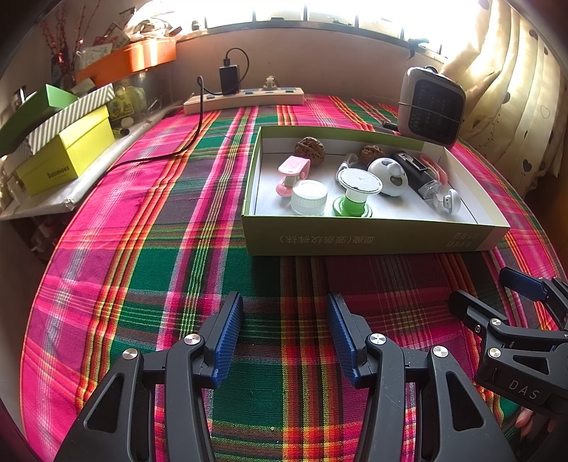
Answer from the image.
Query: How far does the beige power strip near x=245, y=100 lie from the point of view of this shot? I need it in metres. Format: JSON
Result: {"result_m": 0.371}
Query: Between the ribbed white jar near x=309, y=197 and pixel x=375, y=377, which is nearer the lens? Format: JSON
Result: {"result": "pixel x=375, y=377"}
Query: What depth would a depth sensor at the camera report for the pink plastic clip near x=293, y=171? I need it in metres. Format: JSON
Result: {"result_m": 0.166}
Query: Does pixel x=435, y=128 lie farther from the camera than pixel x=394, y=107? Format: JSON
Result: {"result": false}
